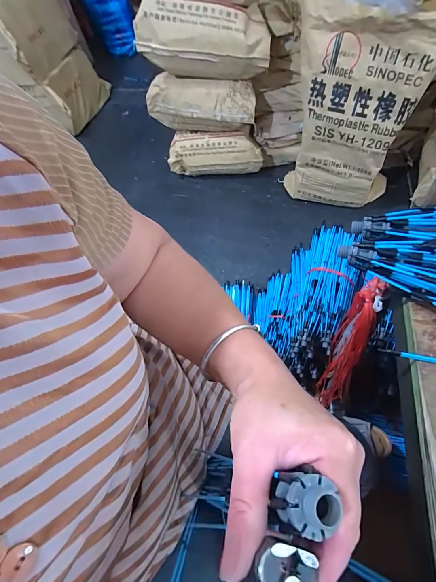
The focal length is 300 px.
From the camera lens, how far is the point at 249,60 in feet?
4.049

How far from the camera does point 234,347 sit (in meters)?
0.223

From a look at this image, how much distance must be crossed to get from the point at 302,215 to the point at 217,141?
601 millimetres

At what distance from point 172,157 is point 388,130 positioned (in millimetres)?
1103

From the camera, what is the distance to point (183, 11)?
1.231 meters

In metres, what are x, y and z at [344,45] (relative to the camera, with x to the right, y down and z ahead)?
(0.420, -0.794, 0.928)

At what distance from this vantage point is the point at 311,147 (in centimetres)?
125.1

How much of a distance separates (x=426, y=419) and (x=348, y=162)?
124.8 centimetres

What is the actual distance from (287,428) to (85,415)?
10.5cm

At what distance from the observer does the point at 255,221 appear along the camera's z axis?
1518 mm

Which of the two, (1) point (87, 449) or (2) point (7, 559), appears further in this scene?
(1) point (87, 449)

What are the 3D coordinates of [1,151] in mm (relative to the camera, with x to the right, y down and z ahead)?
(-93, -62, 149)

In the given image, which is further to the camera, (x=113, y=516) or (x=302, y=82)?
(x=302, y=82)

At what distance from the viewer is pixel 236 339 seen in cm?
23.0

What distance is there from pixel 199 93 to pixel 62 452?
162.8 cm

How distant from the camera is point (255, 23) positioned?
1.226 meters

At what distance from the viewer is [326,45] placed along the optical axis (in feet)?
3.249

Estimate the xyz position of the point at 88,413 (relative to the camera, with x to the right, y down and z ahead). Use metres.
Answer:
(-0.063, 0.062, 0.163)

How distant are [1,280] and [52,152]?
0.244ft

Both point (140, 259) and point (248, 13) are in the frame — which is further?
point (248, 13)

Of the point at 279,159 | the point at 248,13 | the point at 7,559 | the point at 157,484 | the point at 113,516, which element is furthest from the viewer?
the point at 279,159

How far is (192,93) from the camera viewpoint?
145.5 centimetres

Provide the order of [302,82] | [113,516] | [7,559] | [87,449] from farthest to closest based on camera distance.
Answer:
[302,82], [113,516], [87,449], [7,559]
